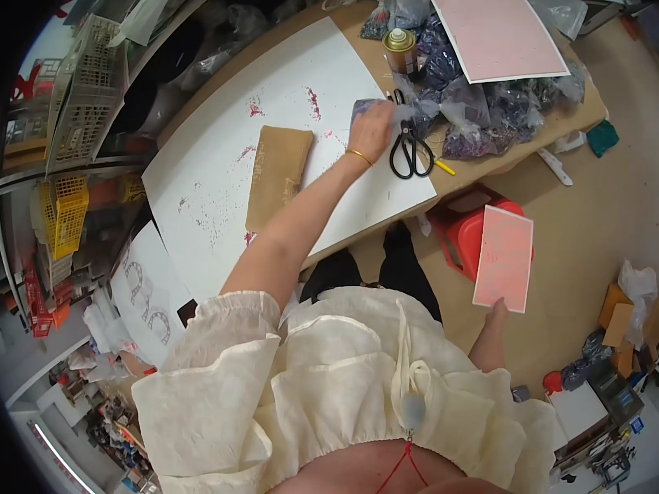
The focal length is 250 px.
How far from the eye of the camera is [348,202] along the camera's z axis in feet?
1.97

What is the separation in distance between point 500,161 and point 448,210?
567 millimetres

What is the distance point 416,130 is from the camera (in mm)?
504

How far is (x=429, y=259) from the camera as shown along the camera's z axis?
127.1cm

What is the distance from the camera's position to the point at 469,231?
77.9cm

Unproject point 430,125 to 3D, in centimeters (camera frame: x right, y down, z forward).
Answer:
(21.7, -27.4, 48.3)

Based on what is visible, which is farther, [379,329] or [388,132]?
[388,132]

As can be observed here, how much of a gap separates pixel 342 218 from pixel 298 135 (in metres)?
0.23

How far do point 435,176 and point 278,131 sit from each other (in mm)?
395

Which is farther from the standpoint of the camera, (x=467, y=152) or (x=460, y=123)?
(x=467, y=152)

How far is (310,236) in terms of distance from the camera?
1.217ft

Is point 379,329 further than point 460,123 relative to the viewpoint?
No

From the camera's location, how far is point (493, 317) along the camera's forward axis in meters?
0.55

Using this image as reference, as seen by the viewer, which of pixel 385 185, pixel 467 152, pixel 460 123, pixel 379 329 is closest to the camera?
pixel 379 329

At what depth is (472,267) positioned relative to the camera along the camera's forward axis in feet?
2.61

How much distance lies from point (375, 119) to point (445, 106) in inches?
5.76

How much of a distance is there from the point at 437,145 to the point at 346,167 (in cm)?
25.8

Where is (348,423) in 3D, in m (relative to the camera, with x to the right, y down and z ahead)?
(0.010, 0.131, 0.154)

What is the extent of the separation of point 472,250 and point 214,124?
94.1cm

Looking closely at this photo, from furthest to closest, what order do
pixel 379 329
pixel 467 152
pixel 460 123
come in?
pixel 467 152, pixel 460 123, pixel 379 329

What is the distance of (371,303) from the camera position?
1.052 feet

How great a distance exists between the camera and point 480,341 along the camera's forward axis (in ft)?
1.60

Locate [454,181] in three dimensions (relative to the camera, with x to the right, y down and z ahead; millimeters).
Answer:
(286, -156, 522)
